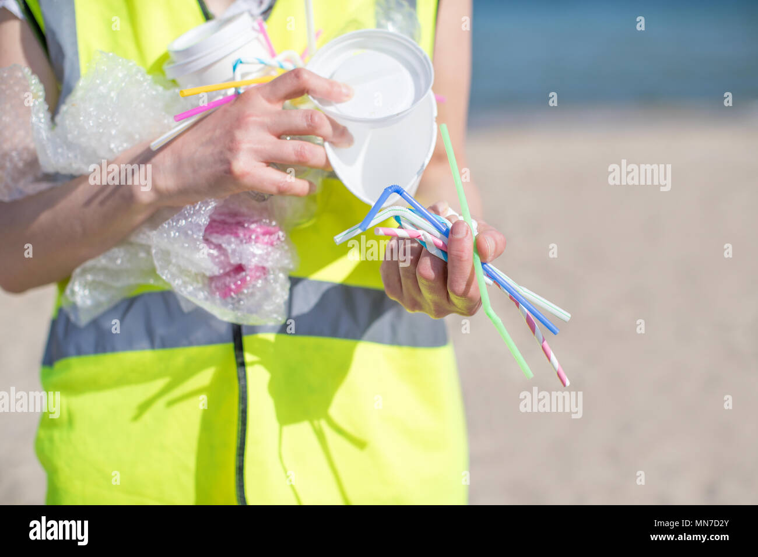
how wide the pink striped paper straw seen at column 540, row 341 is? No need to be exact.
6 millimetres.

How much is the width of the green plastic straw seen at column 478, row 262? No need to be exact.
5 millimetres.

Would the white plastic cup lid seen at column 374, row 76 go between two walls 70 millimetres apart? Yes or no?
No.

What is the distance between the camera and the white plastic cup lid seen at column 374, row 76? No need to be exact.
651 millimetres.

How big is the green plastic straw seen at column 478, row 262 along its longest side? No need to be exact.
192 millimetres.

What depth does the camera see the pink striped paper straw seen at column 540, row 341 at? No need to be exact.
600 millimetres.

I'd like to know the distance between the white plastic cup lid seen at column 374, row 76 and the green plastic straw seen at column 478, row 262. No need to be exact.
185 millimetres.

